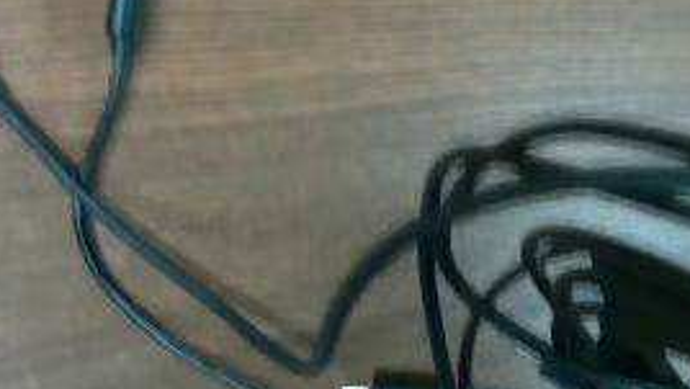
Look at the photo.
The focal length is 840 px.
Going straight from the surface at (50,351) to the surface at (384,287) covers 3.8 inches.
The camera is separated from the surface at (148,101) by 9.7 inches.
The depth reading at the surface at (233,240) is 9.8 inches.
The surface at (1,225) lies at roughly 9.0 inches from the camera.
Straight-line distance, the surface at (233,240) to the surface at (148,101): 1.8 inches.
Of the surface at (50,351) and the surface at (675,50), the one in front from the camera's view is the surface at (50,351).
